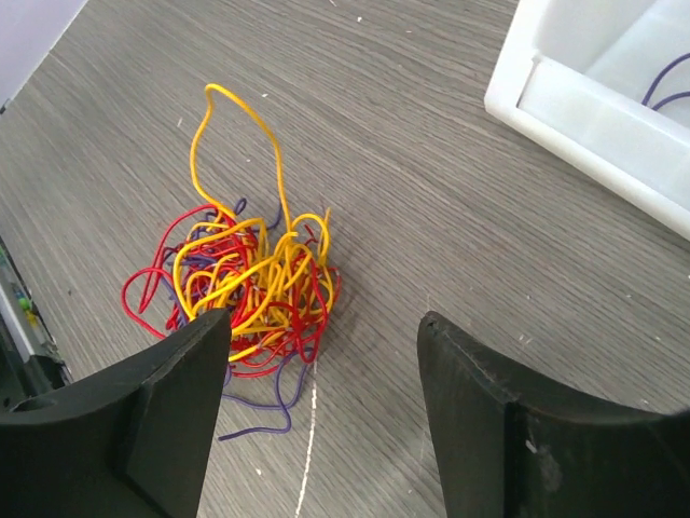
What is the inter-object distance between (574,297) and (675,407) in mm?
50

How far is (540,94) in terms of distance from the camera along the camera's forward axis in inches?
7.02

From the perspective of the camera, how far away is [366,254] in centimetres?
23.2

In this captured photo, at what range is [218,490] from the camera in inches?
8.89

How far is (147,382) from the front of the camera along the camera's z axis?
86mm

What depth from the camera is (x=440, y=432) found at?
0.121 meters

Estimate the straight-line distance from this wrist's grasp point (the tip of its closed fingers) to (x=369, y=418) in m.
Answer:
0.080

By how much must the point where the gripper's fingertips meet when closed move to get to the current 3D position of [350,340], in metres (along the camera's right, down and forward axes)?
(0.011, 0.019, 0.073)

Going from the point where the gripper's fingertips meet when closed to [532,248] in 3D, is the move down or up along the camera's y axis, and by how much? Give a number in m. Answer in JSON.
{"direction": "up", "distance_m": 0.024}

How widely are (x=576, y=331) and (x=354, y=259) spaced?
0.339ft

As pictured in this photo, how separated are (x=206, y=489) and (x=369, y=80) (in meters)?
0.234

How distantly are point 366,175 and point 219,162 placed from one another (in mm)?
104

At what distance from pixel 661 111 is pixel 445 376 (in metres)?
0.159

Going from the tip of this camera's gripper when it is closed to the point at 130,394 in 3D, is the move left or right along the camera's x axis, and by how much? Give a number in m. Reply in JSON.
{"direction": "left", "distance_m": 0.029}

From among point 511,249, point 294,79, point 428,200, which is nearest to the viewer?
point 511,249

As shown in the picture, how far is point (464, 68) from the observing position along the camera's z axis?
0.793ft

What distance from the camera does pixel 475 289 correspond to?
0.674 ft

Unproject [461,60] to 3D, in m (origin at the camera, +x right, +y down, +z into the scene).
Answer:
(0.060, -0.102, 0.244)

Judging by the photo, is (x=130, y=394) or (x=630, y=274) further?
(x=630, y=274)

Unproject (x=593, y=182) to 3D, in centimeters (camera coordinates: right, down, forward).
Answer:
(10.5, -3.2, 19.9)

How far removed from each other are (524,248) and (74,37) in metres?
0.439

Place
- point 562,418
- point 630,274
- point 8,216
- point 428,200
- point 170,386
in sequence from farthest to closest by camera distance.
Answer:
point 8,216 > point 428,200 > point 630,274 > point 170,386 > point 562,418

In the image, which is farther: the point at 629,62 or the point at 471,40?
the point at 471,40

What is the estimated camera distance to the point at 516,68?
18.0cm

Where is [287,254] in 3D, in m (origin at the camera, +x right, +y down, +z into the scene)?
(-0.025, -0.002, 0.199)

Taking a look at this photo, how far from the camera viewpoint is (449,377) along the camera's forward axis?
11.2 cm

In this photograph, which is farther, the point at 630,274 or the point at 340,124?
the point at 340,124
